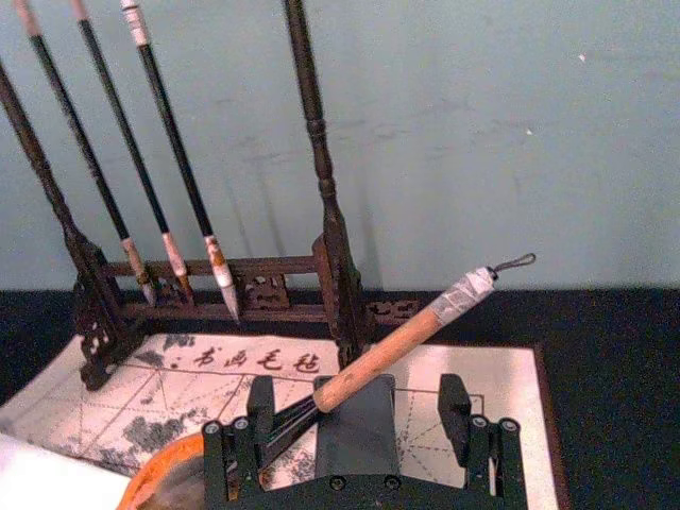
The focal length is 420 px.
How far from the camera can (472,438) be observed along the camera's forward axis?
5.40 inches

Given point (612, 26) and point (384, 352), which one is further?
point (612, 26)

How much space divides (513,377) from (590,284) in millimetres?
157

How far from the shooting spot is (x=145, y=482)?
27.4 centimetres

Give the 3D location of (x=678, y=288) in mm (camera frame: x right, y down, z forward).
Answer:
(311, 30, 378)

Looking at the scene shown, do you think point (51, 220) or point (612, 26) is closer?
point (612, 26)

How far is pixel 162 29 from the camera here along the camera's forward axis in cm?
39.5

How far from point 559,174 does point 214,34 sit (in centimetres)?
33.7

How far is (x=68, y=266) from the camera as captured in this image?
0.610m

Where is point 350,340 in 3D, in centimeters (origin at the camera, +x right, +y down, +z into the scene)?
(1.0, 6.7, 33.0)

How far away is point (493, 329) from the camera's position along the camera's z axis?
37.6 cm

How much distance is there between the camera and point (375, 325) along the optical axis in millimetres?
401

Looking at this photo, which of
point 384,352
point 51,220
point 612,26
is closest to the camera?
point 384,352

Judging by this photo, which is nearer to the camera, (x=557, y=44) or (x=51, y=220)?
(x=557, y=44)

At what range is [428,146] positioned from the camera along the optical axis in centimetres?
38.2

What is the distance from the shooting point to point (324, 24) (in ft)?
1.160

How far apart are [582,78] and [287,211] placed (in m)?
0.296

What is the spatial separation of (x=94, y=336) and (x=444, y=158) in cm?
37.2

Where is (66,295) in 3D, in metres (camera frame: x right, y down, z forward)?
(-0.398, 0.060, 0.610)

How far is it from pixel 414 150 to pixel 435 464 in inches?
10.29

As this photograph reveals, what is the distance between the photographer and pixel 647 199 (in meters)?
0.354

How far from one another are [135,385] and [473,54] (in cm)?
42.1

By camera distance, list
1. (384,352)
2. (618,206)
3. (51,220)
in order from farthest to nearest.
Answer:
(51,220) > (618,206) > (384,352)
